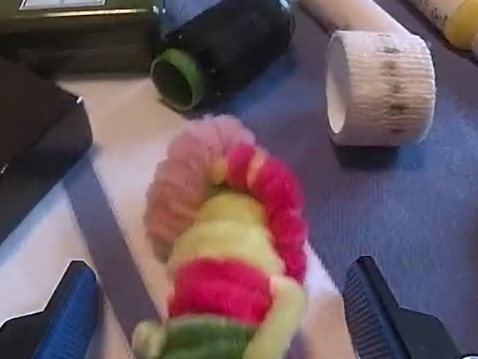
Q: To grab the yellow bottle located at (463, 4) from the side while staying clear of the black spool, approach from its left or right side, camera's view?
(1) left (2) right
A: (2) right
Q: After turning the image 90 degrees clockwise, is the yellow bottle located at (463, 4) below or above the black spool?
(1) below (2) above
A: (1) below
Q: If you scatter-plot the objects' pixel coordinates on matplotlib's default y-up axes without inverting them, which of the white tape roll or the white tube is plotted higher?
(1) the white tube (2) the white tape roll
A: (2) the white tape roll
Q: Would the horizontal pixel coordinate of the centre be larger than that of the white tape roll?
(1) yes (2) no
A: (2) no
